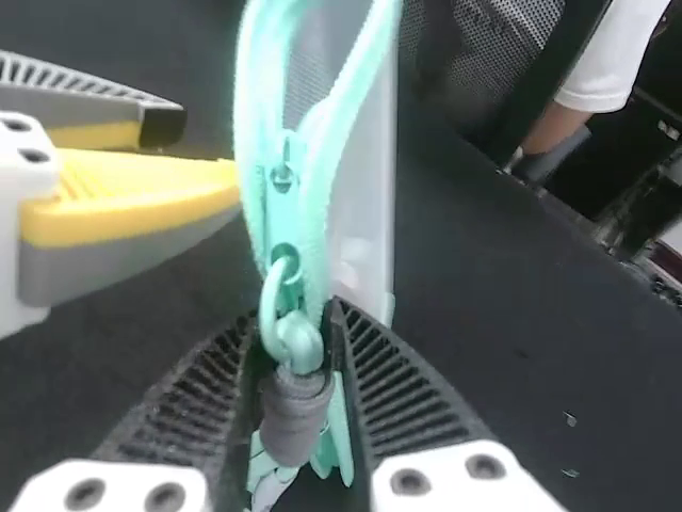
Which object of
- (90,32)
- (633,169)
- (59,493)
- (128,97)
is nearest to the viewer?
(59,493)

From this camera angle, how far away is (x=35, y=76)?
0.405 ft

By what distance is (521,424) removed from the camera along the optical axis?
29.8 cm

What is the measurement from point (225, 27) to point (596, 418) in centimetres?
46.4

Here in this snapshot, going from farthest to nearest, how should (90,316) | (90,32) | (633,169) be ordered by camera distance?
(633,169) > (90,32) > (90,316)

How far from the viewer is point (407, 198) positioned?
402mm

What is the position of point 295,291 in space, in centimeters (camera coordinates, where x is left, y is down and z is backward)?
(1.0, 1.0, -11.9)

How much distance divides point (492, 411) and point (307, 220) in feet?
0.766

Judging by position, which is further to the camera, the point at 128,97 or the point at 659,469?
the point at 659,469

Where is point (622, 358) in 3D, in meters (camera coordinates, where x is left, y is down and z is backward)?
(-0.208, 0.079, -0.350)

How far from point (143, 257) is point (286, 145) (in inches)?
1.69

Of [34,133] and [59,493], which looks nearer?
[59,493]

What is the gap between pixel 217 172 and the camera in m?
0.120

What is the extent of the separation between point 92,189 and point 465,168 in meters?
0.400

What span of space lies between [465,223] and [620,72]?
1.020ft

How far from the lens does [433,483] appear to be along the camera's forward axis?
0.238 feet

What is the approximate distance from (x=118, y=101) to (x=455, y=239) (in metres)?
0.298

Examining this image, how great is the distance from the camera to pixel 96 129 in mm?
133

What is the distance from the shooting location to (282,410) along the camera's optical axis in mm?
125

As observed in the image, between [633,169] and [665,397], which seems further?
[633,169]

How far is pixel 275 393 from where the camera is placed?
12.2 centimetres

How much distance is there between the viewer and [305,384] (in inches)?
4.80

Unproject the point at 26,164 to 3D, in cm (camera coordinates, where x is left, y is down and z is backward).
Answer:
(5.2, -1.4, -8.2)
